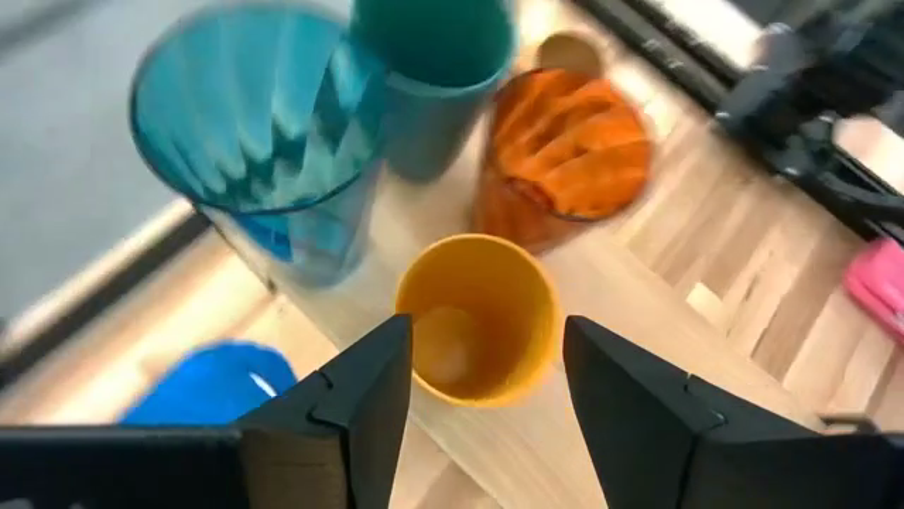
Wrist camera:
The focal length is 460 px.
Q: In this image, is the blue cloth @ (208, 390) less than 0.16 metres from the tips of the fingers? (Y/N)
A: N
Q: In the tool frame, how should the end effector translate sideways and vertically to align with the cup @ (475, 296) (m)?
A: right: 0.002 and down: 0.063
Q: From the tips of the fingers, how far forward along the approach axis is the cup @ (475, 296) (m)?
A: 0.161
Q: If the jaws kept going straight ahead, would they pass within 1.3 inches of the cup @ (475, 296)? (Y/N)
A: N
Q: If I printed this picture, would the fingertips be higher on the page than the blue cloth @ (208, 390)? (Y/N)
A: Y
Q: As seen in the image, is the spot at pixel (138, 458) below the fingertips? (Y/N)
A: Y
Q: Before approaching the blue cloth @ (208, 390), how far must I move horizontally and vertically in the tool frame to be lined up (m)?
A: left: 0.225 and down: 0.188
